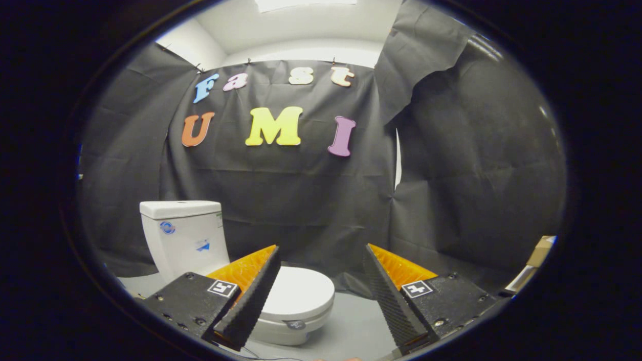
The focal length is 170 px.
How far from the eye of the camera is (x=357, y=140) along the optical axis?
1098 mm

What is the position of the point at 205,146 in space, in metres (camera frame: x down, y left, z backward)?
(-0.314, 0.919, -1.050)

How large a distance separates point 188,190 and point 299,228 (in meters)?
0.995

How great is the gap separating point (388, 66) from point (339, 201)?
114.4 centimetres

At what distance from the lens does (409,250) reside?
0.664 m

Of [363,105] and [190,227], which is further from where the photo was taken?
[363,105]

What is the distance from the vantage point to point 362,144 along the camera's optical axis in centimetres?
109.3

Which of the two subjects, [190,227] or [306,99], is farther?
[306,99]

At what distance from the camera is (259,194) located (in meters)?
1.111

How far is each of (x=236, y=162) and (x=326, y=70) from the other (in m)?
1.124

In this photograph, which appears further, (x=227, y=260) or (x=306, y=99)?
(x=306, y=99)

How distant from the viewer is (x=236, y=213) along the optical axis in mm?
1113

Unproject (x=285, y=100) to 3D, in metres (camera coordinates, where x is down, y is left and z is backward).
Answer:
(-0.690, 0.272, -1.082)

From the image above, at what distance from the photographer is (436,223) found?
22.17 inches

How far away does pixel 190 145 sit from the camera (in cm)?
102.2

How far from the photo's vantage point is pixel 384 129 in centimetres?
98.4

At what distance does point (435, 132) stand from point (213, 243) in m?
1.088
